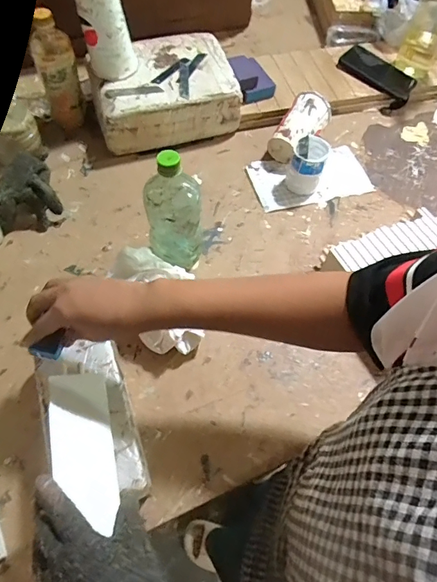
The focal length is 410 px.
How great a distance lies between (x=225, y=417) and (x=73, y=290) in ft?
0.886

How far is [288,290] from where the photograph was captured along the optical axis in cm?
40.5

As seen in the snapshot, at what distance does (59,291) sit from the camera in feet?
1.378

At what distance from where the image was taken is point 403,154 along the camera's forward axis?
86.7cm

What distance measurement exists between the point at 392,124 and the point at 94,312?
0.811m

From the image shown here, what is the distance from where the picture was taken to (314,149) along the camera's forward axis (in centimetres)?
75.0

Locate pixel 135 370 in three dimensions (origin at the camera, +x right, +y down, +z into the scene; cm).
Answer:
(-11.8, 11.4, 58.9)

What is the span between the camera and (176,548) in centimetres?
115.2

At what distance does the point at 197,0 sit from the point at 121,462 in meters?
1.023

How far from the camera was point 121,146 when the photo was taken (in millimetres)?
776

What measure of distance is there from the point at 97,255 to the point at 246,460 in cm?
39.9

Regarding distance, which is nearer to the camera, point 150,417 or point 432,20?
point 150,417

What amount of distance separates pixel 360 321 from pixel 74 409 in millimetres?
321

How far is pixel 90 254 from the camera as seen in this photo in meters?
0.691

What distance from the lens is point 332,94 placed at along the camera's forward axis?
36.43 inches

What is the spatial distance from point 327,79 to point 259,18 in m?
0.310

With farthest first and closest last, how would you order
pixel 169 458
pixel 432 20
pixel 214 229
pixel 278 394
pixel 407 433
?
pixel 432 20
pixel 214 229
pixel 278 394
pixel 169 458
pixel 407 433

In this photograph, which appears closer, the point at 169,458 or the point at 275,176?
the point at 169,458

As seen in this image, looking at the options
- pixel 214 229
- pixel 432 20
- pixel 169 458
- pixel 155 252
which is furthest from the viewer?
pixel 432 20

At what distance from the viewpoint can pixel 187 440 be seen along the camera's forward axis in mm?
538

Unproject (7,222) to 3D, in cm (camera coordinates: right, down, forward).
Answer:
(-36.0, -11.7, 70.5)

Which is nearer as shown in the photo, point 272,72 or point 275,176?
point 275,176

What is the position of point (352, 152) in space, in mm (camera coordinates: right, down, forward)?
(275, -284, 848)
